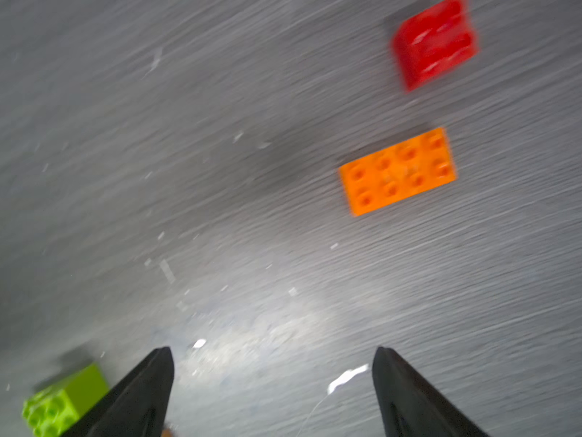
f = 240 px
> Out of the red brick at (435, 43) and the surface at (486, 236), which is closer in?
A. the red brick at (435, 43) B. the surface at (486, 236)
A
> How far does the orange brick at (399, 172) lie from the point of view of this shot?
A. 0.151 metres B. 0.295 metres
A
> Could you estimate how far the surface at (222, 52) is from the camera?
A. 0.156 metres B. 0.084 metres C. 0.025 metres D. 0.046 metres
A
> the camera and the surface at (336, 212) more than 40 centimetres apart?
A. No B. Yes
A
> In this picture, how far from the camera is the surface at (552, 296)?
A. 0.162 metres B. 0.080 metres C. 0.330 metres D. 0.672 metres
A
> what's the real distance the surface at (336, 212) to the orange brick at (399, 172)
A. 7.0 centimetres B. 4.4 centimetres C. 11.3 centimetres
B
